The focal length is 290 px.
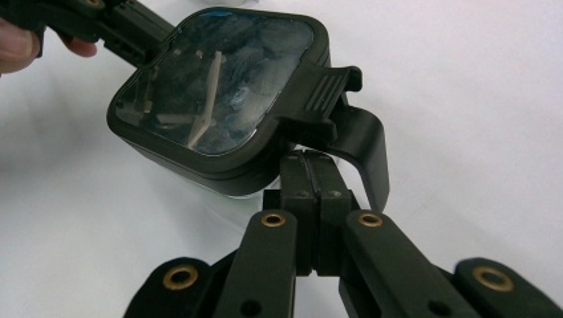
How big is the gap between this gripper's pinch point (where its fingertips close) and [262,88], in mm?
38

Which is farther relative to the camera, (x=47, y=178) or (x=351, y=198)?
(x=47, y=178)

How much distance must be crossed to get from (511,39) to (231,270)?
0.234 metres

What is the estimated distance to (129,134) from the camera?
4.71 inches

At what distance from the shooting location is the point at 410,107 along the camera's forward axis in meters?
0.181

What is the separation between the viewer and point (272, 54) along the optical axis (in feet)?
0.386

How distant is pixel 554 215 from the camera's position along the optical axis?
13.3cm

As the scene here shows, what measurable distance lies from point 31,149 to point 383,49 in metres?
0.300

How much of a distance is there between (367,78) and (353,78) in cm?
10.8

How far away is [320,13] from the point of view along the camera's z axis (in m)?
0.250

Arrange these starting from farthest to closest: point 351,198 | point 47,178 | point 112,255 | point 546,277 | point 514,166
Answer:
point 47,178, point 112,255, point 514,166, point 546,277, point 351,198

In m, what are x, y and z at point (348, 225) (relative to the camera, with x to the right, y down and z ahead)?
(0.016, 0.016, 0.068)

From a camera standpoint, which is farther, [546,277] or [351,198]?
[546,277]

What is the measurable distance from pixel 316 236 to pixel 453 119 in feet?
0.453

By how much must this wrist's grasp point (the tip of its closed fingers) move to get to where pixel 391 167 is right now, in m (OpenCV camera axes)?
(0.054, -0.001, 0.052)

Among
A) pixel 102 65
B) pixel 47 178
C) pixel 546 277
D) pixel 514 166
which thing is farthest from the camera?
pixel 102 65

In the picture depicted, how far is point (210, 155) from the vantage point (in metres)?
0.105

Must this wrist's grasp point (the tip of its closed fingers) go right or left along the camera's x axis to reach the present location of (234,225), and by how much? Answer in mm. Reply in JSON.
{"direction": "left", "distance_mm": 36}

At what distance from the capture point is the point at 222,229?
0.552ft

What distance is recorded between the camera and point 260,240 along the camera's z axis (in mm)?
62

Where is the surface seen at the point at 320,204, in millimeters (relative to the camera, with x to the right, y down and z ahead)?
(10, 12, 74)

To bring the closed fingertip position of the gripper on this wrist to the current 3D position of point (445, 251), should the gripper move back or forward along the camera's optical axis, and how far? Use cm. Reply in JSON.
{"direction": "forward", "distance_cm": 2.4}

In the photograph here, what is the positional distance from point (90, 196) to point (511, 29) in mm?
313

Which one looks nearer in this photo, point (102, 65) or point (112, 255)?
point (112, 255)

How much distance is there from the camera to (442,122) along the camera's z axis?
0.560ft

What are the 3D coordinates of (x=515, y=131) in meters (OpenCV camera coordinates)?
(0.129, -0.015, 0.157)

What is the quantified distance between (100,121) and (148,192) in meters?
0.098
